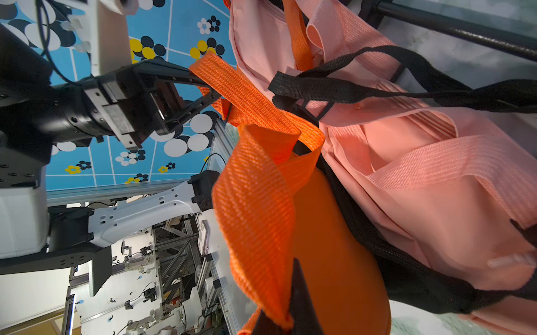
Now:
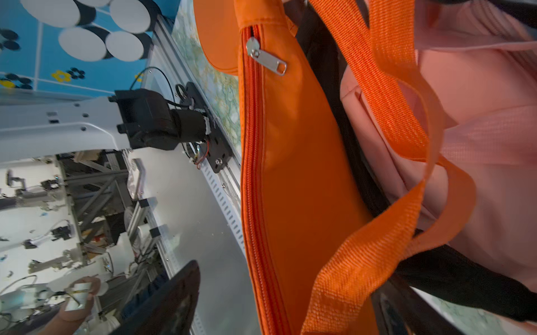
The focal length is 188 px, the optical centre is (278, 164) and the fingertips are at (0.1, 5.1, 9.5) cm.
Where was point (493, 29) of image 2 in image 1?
[400, 104]
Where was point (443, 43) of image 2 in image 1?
[369, 119]
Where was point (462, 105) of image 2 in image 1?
[391, 152]
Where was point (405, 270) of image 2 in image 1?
[396, 289]
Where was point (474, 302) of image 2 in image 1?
[442, 306]
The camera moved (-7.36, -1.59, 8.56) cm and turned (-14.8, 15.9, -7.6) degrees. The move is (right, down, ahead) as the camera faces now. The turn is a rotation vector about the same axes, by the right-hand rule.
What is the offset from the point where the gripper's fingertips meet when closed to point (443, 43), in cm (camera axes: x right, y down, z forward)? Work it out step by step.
Same point in image 1: (369, 119)
Lens distortion: small
With the camera's turn undone = (369, 119) rotated by (14.8, -15.9, 7.6) degrees = (324, 80)
Disparity in x = 324 - 443 = -119 px
Pixels from centre = 324 - 278 = 46 px
Depth = (focal length * move right - pixels from centre * move ahead) / disparity = (188 * (-7.36) - 46 * 8.56) / (-119) = (-1383.68 - 393.76) / (-119) = -1777.44 / (-119) = 14.9 cm
Right of the camera ≈ 13.1 cm
Down from the camera ≈ -9.0 cm
Offset = (right, down, depth) - fingertips = (13.1, -9.0, 14.9) - (0.1, 5.1, 9.5) = (13.0, -14.1, 5.4) cm
Between the fingers? no
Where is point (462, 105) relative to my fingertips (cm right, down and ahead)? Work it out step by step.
Same point in image 1: (391, 152)
Lens distortion: small
With the camera's turn undone = (391, 152) rotated by (14.8, -15.9, 7.6) degrees = (335, 117)
Disparity in x = 335 - 462 = -127 px
Pixels from centre = 335 - 278 = 57 px
Depth = (focal length * move right - pixels from centre * move ahead) / disparity = (188 * (-7.36) - 57 * 8.56) / (-127) = (-1383.68 - 487.92) / (-127) = -1871.6 / (-127) = 14.7 cm
Right of the camera ≈ 14.4 cm
Down from the camera ≈ -4.3 cm
Offset = (right, down, depth) - fingertips = (14.4, -4.3, 14.7) - (0.1, 5.1, 9.5) = (14.3, -9.4, 5.2) cm
Between the fingers? no
